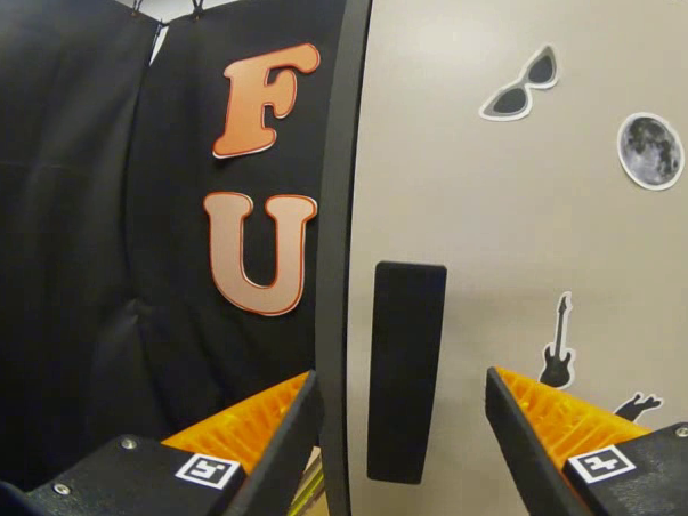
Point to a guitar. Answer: (557, 345)
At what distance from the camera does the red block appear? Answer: I can't answer that: there isn't a red block in the photo.
